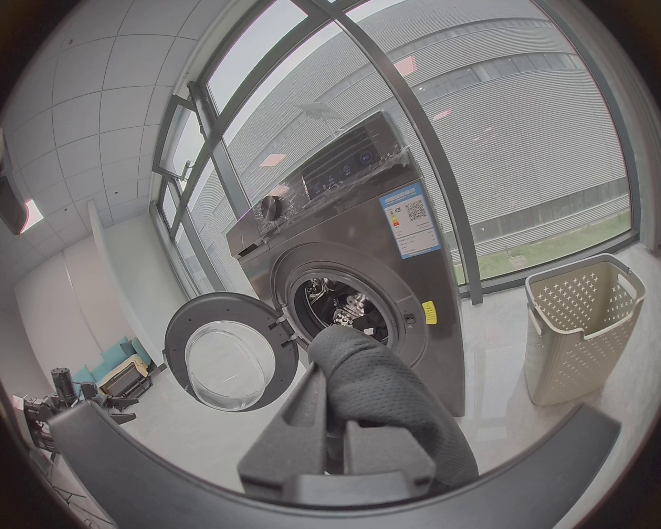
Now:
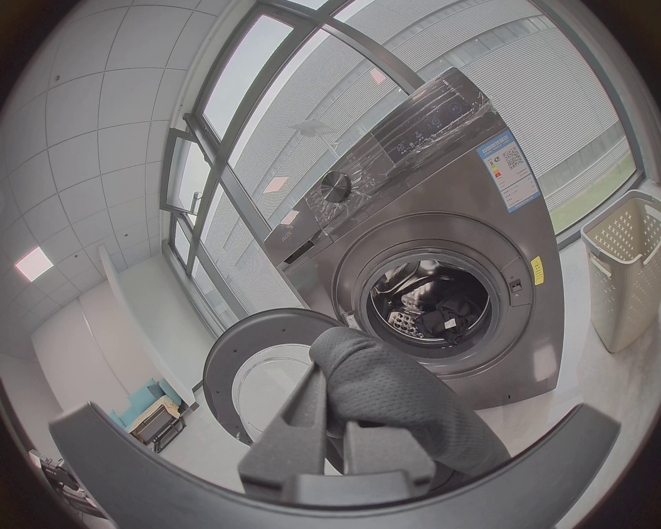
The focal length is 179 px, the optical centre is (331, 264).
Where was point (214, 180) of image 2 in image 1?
[206, 154]
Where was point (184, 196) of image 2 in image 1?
[178, 161]
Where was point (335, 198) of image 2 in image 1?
[270, 217]
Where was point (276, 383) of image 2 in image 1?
[217, 350]
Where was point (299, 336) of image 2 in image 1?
[241, 318]
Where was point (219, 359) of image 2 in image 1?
[178, 325]
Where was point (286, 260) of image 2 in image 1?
[239, 254]
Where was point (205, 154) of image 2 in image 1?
[201, 126]
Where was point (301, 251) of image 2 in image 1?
[249, 249]
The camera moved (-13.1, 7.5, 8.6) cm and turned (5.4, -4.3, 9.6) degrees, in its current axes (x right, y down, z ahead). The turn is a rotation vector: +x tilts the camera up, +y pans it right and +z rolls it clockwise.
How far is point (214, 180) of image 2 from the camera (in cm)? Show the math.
In image 1: (206, 154)
Lens distortion: too large to triangulate
Depth by eye ~ 158.4 cm
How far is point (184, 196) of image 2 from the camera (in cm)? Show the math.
In image 1: (178, 161)
Lens distortion: too large to triangulate
Depth by eye ~ 211.2 cm
